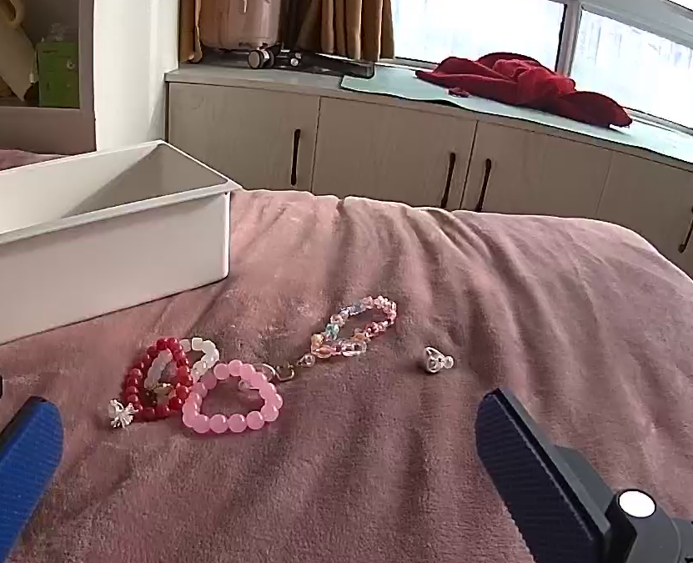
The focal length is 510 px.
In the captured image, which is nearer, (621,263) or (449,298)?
(449,298)

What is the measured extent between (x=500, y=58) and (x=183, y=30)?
0.962m

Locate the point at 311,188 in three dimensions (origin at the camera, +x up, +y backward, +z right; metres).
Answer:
(0.215, -1.182, -0.080)

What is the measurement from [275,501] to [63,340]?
0.222m

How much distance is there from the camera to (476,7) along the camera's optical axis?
151.1 cm

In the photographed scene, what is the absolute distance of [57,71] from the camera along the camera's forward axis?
73.0 cm

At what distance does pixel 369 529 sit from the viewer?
257 millimetres

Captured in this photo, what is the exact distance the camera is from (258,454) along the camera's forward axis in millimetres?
301

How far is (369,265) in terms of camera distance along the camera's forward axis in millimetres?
525

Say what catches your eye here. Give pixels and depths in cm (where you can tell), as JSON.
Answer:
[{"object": "red bead bracelet", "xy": [155, 379]}, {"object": "small silver ring", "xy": [434, 359]}, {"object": "empty white box", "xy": [72, 270], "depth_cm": 37.0}, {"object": "pastel bead strand", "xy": [355, 329]}, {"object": "white bead bracelet", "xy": [206, 352]}, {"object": "pink bead bracelet", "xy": [234, 399]}]

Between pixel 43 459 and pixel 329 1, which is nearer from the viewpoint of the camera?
pixel 43 459

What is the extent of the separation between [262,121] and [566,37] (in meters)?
1.151

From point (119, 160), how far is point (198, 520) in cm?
41.0

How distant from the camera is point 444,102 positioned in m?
1.070

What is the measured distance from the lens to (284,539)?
0.246 meters

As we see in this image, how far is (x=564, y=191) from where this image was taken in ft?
3.741

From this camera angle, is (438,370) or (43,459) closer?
(43,459)

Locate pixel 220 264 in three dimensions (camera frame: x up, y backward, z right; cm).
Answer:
(1.5, -47.7, -11.9)
